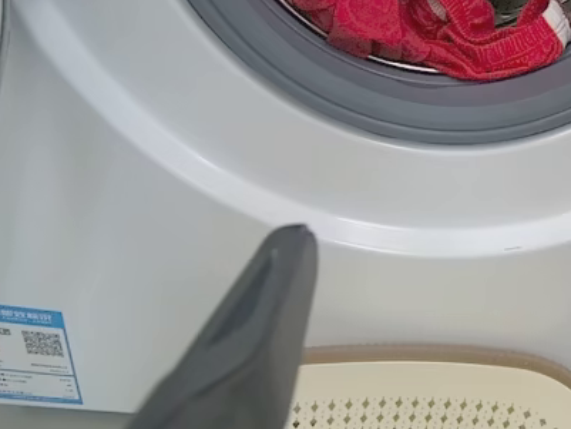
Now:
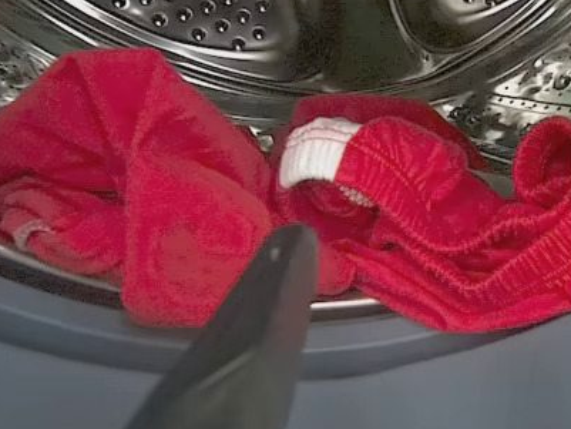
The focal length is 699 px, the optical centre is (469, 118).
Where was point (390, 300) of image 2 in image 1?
[443, 67]
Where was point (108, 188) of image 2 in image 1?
out of view
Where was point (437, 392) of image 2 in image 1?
[460, 89]
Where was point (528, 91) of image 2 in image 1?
hidden
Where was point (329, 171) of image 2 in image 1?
out of view
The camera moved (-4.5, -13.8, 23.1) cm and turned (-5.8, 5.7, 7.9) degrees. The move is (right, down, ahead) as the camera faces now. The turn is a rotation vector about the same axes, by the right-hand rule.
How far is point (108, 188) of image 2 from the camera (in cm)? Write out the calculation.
Match in image 1: out of view, so can't triangulate
Estimated depth: about 19.3 cm
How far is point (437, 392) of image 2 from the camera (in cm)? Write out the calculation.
Match in image 1: (460, 89)
Lens distortion: small
Corrected for the turn = (460, 89) rotated by (5.8, -5.7, -7.9) degrees = (381, 24)
Disparity in y = 24 - 392 = -368 px
Pixels from centre = 24 - 118 = -94 px
Depth = (focal length * move down - pixels from centre * move ahead) / disparity = (699 * (-13.8) - (-94) * 23.1) / (-368) = (-9646.2 - (-2171.4)) / (-368) = -7474.8 / (-368) = 20.3 cm
